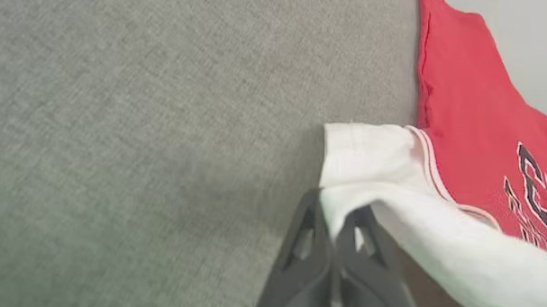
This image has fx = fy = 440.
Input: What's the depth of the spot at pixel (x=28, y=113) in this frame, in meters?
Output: 0.135
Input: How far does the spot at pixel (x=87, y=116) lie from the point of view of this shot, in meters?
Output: 0.144
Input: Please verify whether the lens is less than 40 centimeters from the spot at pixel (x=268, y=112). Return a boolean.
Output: true
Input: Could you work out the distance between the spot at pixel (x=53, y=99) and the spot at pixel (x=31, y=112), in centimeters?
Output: 0.7
